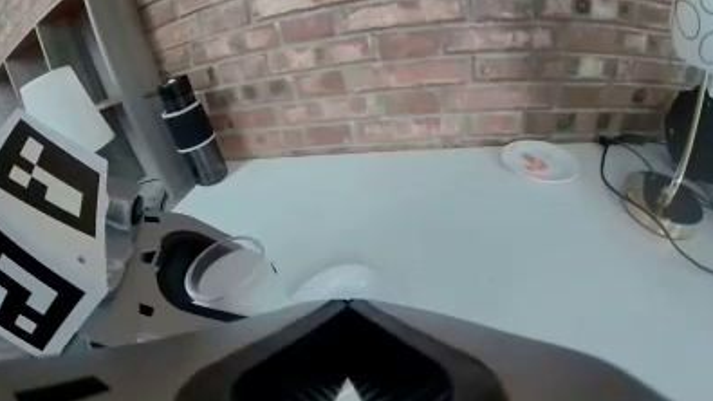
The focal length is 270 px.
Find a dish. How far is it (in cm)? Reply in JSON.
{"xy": [336, 286], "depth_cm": 31.9}
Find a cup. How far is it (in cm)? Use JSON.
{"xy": [204, 268], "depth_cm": 16.3}
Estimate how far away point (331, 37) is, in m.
0.487
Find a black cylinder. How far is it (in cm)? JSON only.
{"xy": [192, 130], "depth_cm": 52.8}
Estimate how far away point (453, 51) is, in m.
0.462
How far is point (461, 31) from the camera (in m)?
0.440
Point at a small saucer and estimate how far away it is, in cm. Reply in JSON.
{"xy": [537, 163], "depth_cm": 45.9}
